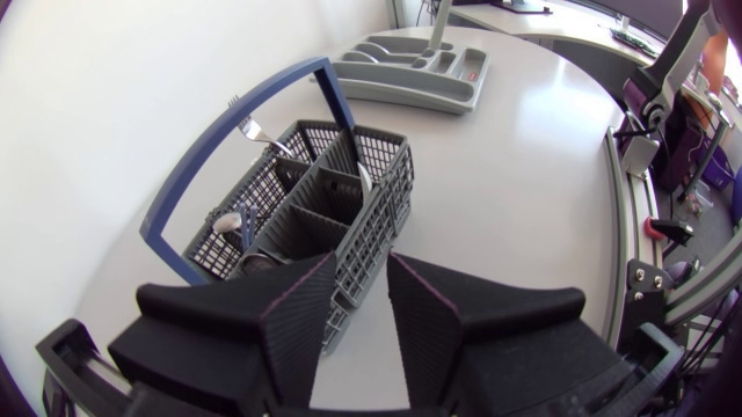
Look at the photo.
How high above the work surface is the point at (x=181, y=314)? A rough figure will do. about 25 centimetres
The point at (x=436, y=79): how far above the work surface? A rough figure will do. about 3 centimetres
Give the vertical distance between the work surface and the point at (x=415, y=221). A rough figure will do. about 0 centimetres
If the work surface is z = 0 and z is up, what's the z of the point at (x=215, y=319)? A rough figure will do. about 25 centimetres
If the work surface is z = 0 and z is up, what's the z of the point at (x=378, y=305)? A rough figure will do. about 0 centimetres
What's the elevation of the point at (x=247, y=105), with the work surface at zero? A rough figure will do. about 21 centimetres
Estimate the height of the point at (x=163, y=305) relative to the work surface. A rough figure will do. about 25 centimetres
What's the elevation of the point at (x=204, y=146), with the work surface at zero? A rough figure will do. about 22 centimetres
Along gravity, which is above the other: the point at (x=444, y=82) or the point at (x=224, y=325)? the point at (x=224, y=325)
